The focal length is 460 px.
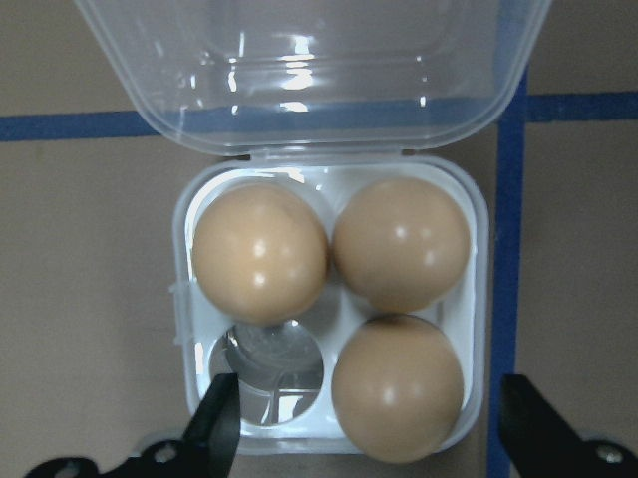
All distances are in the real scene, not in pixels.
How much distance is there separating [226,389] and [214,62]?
11.9 centimetres

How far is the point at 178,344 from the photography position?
0.628 feet

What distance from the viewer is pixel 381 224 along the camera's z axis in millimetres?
132

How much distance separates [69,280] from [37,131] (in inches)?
2.43

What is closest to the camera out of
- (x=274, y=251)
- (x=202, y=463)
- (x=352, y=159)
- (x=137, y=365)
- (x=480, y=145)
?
(x=202, y=463)

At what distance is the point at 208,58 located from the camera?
175mm

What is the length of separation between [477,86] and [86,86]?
0.151 meters

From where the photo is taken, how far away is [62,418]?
0.205 m

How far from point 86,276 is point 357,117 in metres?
0.130

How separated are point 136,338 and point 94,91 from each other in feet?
0.336

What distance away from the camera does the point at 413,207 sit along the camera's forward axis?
0.134m

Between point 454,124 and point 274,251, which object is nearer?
point 274,251

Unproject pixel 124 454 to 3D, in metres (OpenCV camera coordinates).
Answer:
(-0.089, 0.096, 0.206)

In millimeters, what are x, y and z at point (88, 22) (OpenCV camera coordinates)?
(-89, -82, 174)

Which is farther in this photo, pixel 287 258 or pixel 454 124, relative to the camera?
pixel 454 124

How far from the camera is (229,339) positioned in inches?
6.82

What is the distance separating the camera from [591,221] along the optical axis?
0.591ft

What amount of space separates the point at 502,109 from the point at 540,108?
0.047 ft

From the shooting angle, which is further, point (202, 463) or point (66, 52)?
point (66, 52)

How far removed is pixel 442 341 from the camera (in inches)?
5.98

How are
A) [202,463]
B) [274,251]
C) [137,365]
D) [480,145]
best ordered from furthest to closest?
[137,365]
[480,145]
[274,251]
[202,463]

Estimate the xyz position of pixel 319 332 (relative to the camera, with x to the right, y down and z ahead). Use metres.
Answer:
(-0.001, 0.033, 0.166)

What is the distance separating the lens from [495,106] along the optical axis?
0.174 meters
